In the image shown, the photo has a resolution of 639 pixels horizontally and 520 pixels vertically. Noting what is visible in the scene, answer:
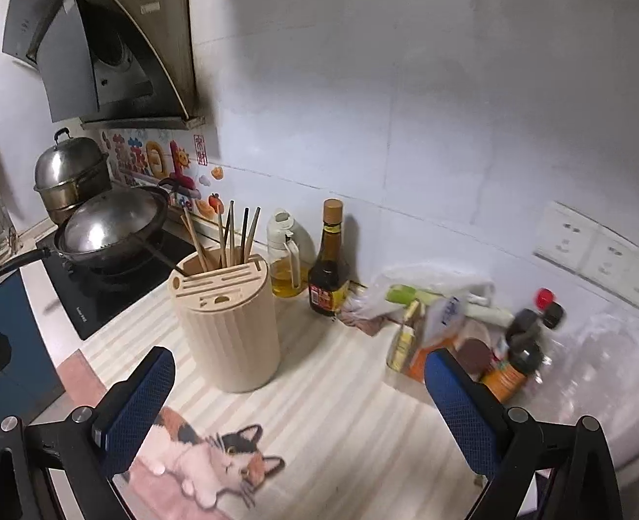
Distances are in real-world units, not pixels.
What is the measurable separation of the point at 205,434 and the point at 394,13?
67.8 centimetres

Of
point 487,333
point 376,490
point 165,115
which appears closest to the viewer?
point 376,490

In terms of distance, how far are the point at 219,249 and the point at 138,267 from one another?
33.8 cm

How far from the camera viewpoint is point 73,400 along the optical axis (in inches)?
15.07

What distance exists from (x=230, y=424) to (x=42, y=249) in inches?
23.01

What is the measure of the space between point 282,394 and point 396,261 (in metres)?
0.306

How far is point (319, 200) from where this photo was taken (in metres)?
0.557

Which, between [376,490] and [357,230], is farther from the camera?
[357,230]

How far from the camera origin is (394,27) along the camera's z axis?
31.1 centimetres

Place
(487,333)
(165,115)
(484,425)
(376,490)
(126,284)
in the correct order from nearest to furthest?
(484,425), (376,490), (487,333), (165,115), (126,284)

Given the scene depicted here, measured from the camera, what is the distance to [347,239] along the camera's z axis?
1.881 feet

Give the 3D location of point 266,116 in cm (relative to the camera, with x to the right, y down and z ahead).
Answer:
(-9.7, -26.9, 51.3)

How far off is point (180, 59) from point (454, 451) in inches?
35.32

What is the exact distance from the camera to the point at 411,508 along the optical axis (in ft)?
1.005

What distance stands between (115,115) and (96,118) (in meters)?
0.200

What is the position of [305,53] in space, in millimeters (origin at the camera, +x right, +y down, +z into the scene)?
(-18, -332, 402)

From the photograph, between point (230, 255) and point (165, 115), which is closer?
point (230, 255)

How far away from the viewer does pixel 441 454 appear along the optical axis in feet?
1.222

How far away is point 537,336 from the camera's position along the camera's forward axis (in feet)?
1.054

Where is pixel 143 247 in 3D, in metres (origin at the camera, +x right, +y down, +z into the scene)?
(-0.412, -0.030, 0.619)

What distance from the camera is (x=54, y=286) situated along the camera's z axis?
0.615 metres

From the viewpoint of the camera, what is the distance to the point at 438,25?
281 mm

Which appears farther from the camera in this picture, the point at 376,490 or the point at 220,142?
the point at 220,142
